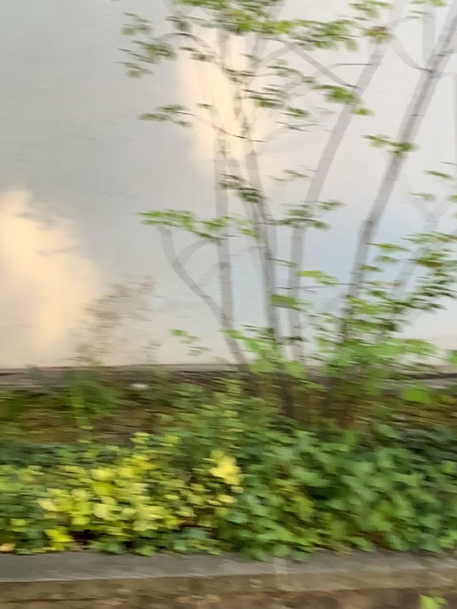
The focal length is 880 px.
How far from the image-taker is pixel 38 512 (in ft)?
8.05

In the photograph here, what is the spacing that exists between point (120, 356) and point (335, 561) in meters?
2.80

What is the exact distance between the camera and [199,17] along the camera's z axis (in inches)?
123

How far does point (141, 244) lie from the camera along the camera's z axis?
488 centimetres

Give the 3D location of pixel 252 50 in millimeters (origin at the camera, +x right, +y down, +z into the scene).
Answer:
(92, -968, 3281)

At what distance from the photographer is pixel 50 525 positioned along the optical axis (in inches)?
94.7

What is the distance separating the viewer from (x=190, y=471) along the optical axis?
101 inches

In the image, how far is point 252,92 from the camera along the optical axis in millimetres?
3295

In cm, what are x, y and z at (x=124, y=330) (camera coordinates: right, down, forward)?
(-58, 15, 496)

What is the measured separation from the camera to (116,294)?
495cm

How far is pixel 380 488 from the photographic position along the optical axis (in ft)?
8.31

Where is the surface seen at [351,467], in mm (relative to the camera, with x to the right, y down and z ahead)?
(356, 468, 2566)

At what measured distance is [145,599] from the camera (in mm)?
2247
